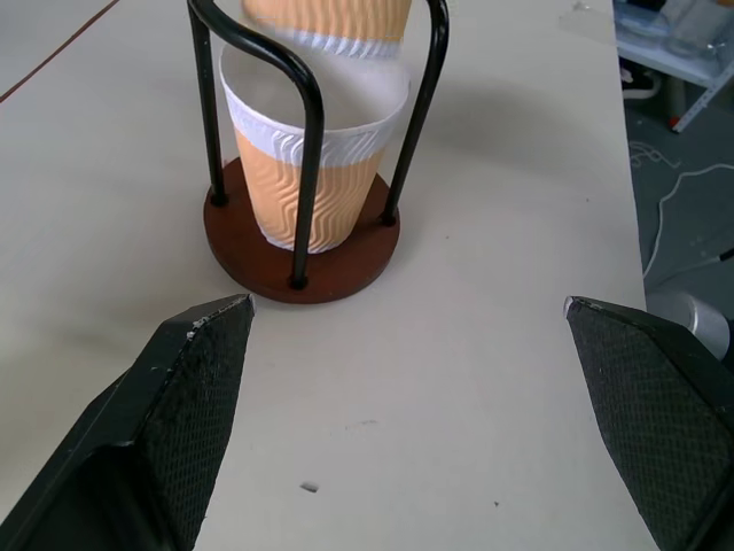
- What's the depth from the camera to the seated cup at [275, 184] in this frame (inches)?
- About 7.1 inches.
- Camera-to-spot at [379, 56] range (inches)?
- About 6.4 inches.
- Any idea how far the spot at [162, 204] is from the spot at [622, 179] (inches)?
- About 11.7 inches.
